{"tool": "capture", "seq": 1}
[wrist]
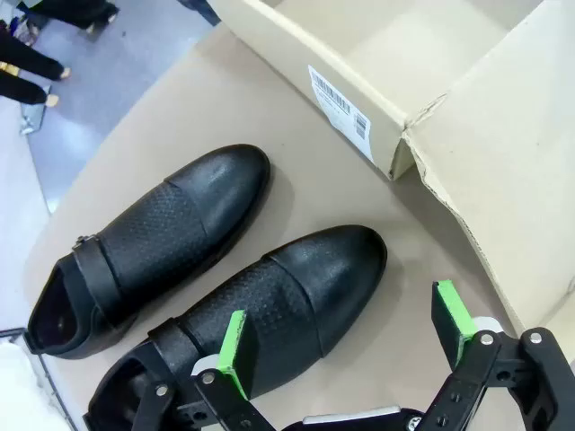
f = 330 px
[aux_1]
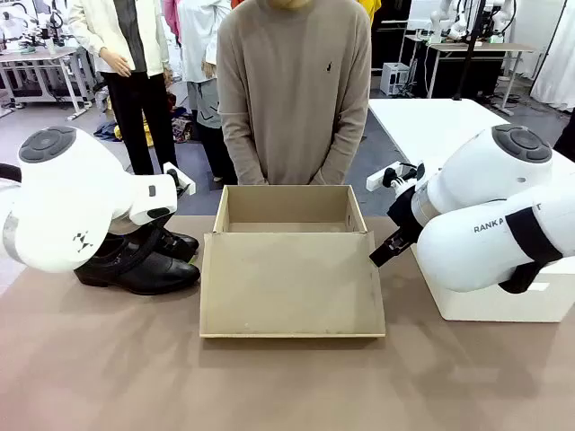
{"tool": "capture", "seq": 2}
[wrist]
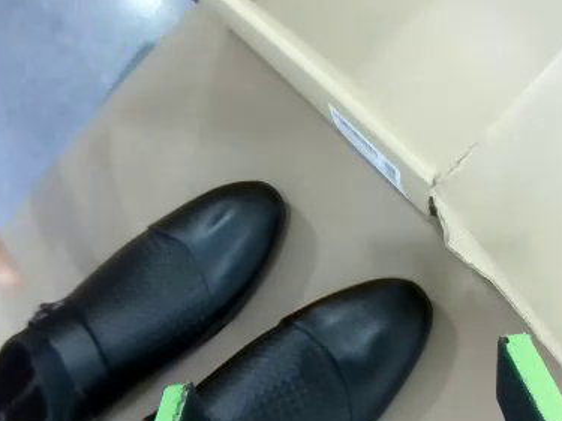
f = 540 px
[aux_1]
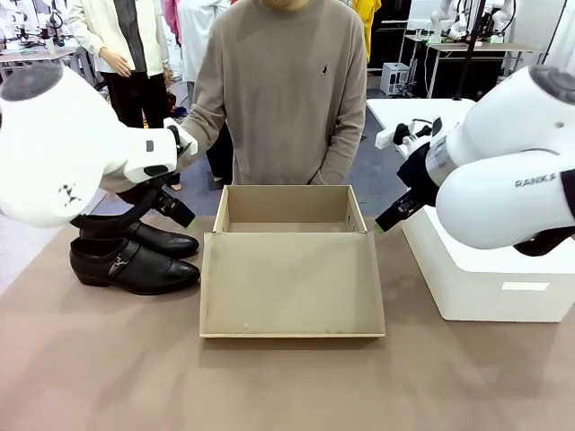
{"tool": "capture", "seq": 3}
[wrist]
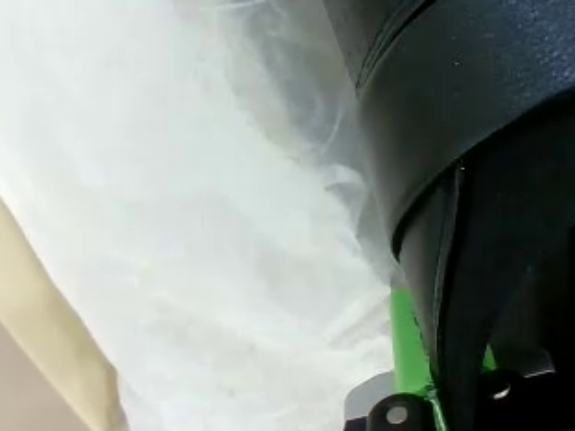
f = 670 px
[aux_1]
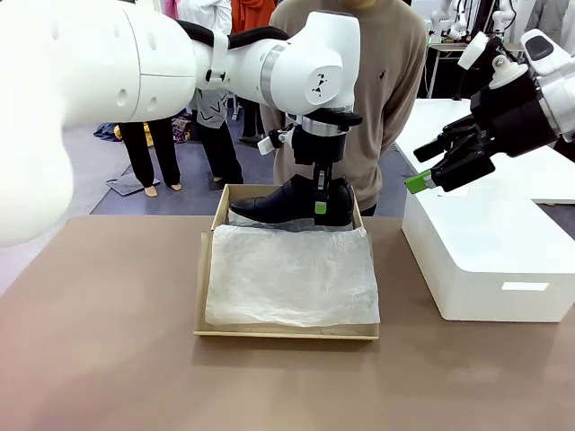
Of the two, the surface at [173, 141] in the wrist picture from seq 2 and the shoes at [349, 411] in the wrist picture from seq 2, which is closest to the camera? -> shoes at [349, 411] in the wrist picture from seq 2
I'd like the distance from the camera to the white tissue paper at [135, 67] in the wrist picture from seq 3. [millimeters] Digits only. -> 200
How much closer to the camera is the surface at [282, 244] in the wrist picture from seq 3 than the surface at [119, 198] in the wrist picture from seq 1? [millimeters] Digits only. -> 102
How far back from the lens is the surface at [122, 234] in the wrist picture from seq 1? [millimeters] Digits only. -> 219
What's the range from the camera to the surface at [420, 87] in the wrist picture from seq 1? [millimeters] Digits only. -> 242
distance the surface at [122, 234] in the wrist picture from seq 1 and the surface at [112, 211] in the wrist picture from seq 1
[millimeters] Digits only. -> 118
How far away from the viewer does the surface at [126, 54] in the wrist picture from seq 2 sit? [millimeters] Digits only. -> 1521
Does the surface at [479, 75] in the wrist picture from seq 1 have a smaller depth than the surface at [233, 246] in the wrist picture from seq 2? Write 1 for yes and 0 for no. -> 1
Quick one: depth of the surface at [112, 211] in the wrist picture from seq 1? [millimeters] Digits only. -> 315
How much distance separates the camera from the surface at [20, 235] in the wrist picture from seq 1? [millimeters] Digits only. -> 1674
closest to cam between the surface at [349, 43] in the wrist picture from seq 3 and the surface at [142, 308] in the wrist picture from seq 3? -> surface at [349, 43] in the wrist picture from seq 3
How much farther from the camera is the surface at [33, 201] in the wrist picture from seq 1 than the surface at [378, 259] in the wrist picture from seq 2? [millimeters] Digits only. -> 1314
